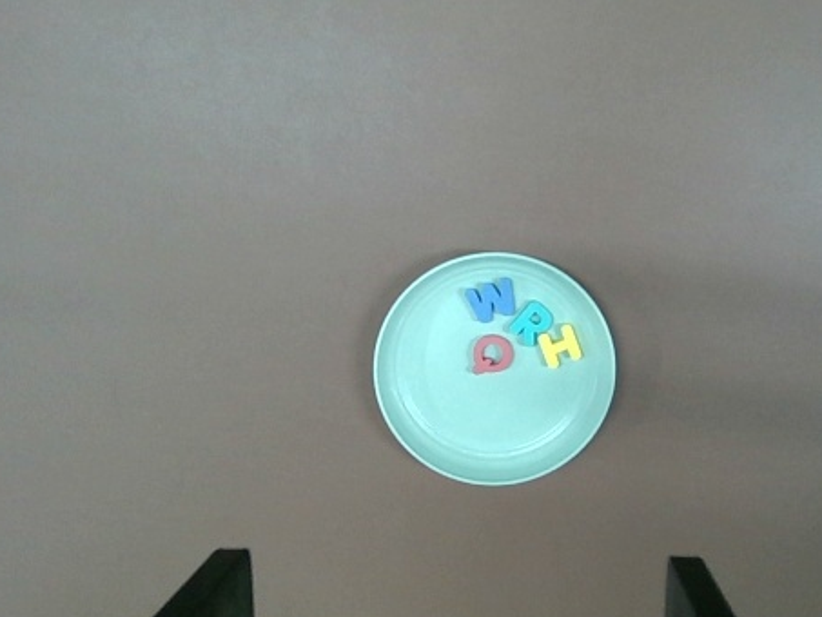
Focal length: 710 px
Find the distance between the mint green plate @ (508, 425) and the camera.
611 mm
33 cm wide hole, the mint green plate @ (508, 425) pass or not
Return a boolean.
True
